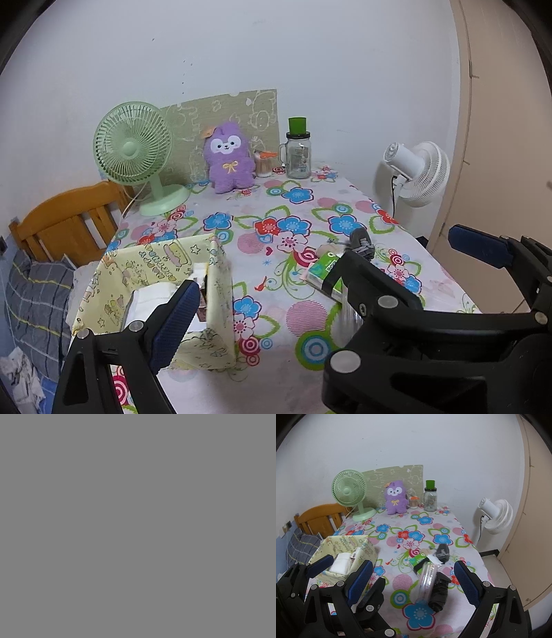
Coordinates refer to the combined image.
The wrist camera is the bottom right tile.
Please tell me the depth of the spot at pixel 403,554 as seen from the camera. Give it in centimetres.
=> about 36.9 cm
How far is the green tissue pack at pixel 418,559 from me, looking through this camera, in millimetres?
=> about 301 mm
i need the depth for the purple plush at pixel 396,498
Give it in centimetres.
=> about 60.3 cm
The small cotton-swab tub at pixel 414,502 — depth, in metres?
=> about 0.666 m
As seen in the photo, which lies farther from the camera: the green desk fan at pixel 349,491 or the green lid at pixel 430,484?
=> the green lid
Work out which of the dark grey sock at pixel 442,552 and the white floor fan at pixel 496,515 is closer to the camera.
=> the dark grey sock
